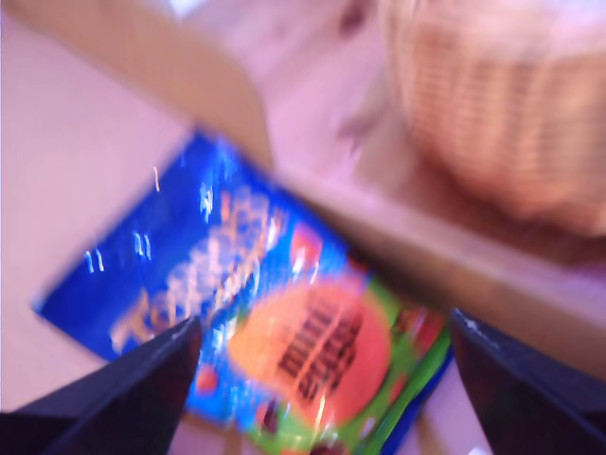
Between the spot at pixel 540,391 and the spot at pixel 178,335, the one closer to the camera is the spot at pixel 540,391.
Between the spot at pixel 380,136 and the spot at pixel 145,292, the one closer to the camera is the spot at pixel 145,292.
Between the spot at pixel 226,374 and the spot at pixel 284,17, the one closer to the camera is the spot at pixel 226,374.
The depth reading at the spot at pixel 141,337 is 18.7 centimeters.
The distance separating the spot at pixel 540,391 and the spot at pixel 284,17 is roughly 44.6 centimeters.
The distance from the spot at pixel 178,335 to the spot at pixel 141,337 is 8.2 centimeters.
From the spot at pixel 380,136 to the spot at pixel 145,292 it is 19.6 centimeters.
